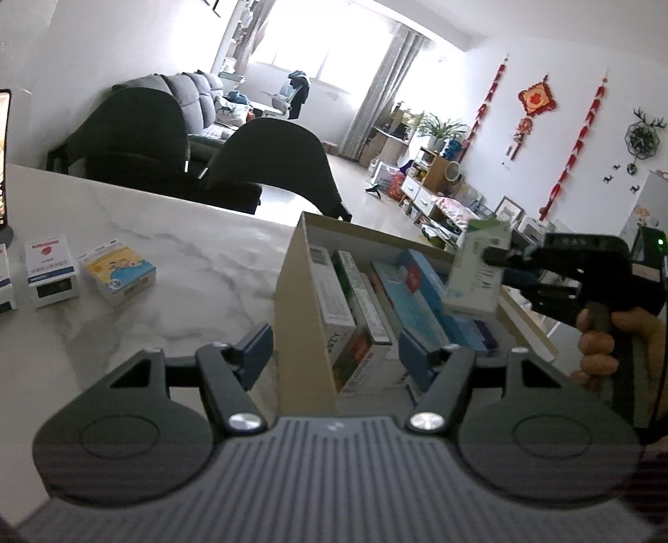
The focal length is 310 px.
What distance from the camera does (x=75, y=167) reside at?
0.784 metres

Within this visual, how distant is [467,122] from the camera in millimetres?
2900

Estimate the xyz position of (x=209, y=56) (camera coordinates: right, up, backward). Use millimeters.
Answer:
(-1308, 2123, -2517)

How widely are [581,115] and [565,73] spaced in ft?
1.589

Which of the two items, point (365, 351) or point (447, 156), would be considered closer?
point (365, 351)

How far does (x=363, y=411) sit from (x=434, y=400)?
22.1cm

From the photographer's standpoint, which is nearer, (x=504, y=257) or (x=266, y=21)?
(x=504, y=257)

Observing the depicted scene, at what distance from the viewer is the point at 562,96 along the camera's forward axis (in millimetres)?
1782

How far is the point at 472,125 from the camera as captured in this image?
111.18 inches

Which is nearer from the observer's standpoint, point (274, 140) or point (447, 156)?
point (274, 140)

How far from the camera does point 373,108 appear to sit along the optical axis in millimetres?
4315

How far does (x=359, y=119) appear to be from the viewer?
4426 millimetres

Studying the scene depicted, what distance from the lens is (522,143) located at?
2207mm

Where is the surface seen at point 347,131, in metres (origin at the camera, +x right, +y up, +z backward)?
(0.190, 2.008, -4.535)

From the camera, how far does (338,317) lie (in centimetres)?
24.0

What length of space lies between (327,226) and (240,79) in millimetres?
3941

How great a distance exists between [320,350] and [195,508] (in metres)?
0.138

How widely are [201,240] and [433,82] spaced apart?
429.3 centimetres

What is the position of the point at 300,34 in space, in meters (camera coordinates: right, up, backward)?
(-0.512, 3.331, -3.673)

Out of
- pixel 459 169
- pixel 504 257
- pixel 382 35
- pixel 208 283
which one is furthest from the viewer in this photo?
pixel 382 35

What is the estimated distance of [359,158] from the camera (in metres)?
4.758

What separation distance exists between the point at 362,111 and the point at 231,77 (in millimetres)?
2044

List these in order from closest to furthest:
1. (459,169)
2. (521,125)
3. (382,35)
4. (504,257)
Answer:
1. (504,257)
2. (521,125)
3. (459,169)
4. (382,35)
